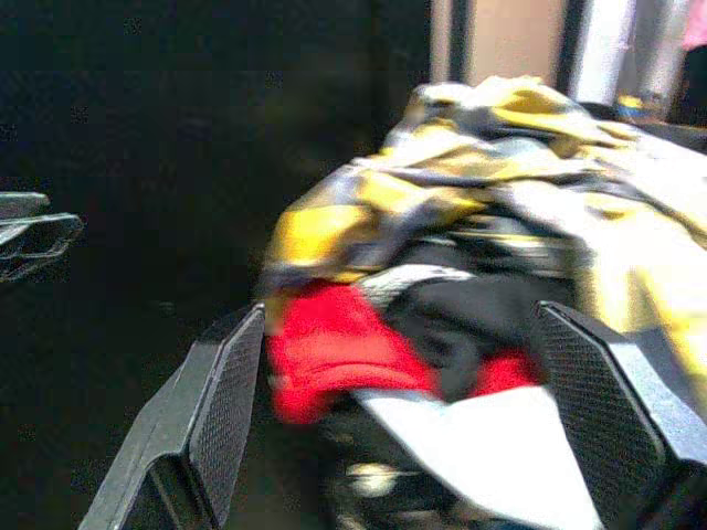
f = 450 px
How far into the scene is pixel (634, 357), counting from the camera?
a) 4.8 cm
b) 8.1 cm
b
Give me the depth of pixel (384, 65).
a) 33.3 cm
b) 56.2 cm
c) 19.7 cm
b
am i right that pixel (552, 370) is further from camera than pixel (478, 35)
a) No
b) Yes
a
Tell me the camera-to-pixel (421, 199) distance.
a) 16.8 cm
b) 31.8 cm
b
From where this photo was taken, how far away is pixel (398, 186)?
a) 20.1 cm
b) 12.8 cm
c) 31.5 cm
c
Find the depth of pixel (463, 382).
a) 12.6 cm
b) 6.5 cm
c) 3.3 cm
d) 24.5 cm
d
